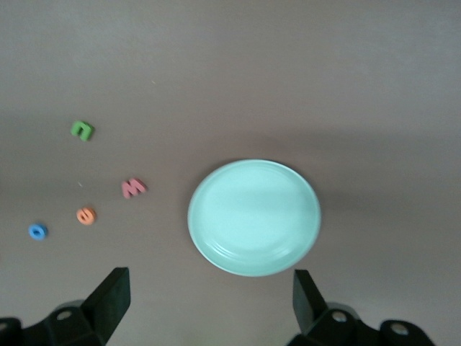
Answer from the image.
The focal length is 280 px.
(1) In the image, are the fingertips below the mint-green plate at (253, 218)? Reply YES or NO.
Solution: YES
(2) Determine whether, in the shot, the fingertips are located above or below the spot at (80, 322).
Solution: above
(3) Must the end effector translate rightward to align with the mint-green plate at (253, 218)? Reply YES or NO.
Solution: YES
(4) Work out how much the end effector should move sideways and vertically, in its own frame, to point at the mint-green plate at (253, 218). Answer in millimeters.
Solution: right 48 mm, down 42 mm
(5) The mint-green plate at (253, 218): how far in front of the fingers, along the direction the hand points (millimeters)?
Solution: 274 mm
